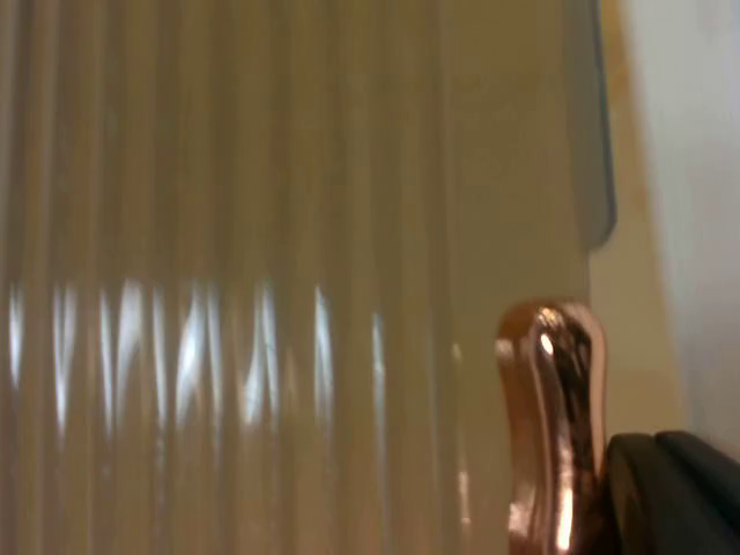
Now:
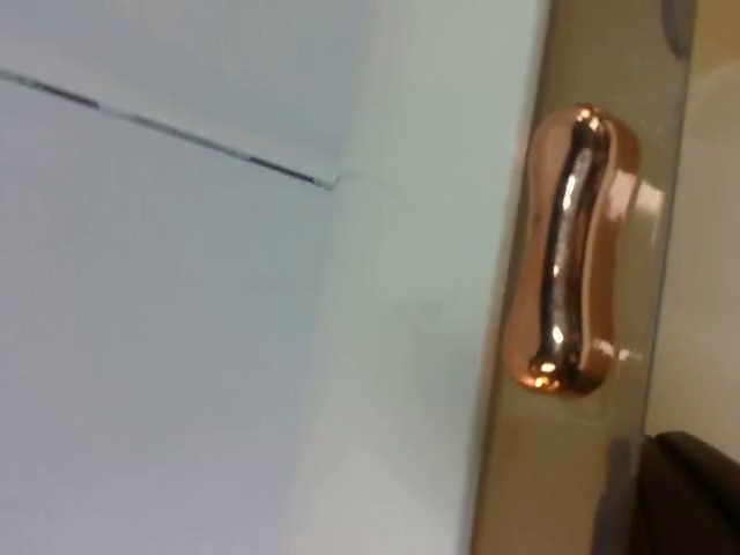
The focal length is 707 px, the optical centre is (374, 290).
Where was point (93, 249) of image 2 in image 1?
out of view
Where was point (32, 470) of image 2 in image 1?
out of view
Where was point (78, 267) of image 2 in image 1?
out of view
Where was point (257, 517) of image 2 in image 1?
out of view
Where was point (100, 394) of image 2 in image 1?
out of view
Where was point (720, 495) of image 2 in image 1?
on the gripper
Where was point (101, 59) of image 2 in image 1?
out of view
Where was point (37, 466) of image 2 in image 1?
out of view
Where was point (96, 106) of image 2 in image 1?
out of view
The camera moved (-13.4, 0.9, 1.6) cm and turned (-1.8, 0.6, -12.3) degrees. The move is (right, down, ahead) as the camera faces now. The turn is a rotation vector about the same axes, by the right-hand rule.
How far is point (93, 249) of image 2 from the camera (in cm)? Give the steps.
Same point in image 1: out of view, so can't triangulate
Depth by eye ≈ 34.1 cm
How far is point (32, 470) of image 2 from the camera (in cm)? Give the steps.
Same point in image 1: out of view, so can't triangulate
Depth by eye ≈ 35.6 cm
